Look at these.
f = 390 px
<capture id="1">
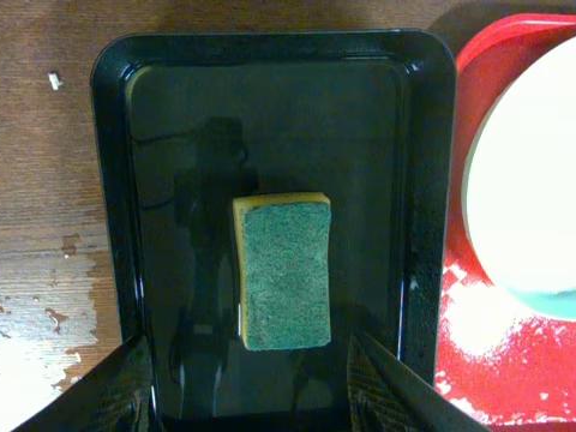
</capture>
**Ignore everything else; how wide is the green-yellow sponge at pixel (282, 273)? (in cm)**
Around 5.4 cm across.

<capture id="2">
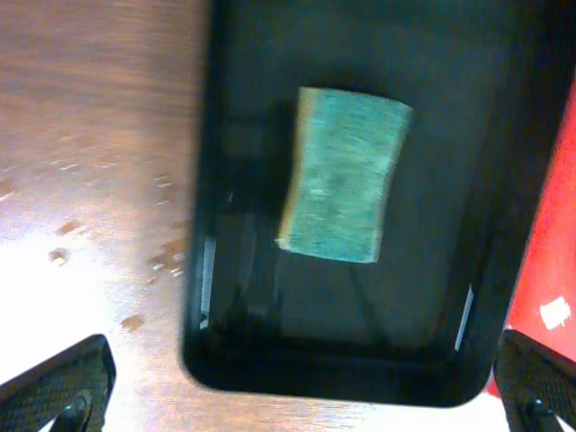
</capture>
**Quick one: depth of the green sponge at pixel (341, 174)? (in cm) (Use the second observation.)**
The camera is 21.9 cm from the green sponge at pixel (341, 174).

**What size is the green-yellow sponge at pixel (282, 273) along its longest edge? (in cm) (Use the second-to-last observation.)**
Roughly 9.6 cm at its longest.

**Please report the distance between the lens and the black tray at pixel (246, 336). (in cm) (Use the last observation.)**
Approximately 26.7 cm.

